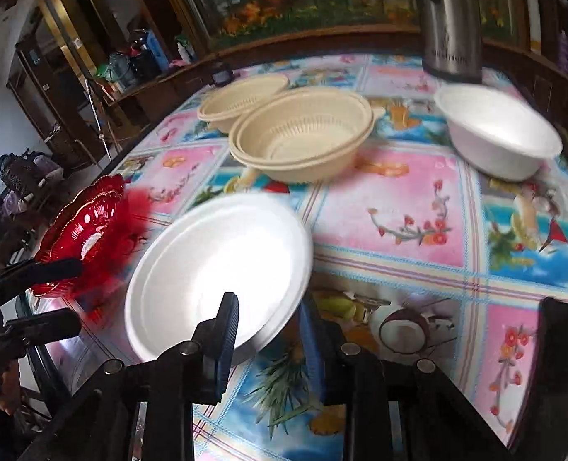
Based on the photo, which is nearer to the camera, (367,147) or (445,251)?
(445,251)

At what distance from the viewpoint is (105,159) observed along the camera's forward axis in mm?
2784

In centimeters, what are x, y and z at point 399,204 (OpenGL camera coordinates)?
(9.8, 2.2, -19.8)

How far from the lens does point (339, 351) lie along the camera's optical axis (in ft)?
0.26

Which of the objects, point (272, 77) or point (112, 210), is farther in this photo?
point (272, 77)

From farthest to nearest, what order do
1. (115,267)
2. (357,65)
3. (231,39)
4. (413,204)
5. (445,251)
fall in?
(231,39), (357,65), (115,267), (413,204), (445,251)

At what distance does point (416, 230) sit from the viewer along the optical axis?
179mm

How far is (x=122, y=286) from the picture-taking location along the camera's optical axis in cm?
22.0

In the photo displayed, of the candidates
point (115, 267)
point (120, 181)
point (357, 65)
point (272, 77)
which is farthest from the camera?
point (357, 65)

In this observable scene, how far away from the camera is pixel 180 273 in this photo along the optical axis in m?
0.18

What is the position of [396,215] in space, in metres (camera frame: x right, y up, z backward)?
(0.092, 0.012, -0.193)

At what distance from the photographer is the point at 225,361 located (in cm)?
7.9

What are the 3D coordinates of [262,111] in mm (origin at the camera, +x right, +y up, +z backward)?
(-23, 140, -276)

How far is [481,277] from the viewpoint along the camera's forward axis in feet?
0.46

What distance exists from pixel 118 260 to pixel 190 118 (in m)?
0.35

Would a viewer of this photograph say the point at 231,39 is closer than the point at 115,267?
No

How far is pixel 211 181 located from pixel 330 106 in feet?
0.54

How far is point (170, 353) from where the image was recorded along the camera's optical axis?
7.1cm

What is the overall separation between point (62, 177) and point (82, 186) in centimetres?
32.8

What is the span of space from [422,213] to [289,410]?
0.17 m

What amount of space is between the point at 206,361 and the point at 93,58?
2.42 metres

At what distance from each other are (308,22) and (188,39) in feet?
2.40

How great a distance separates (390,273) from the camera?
16.5cm
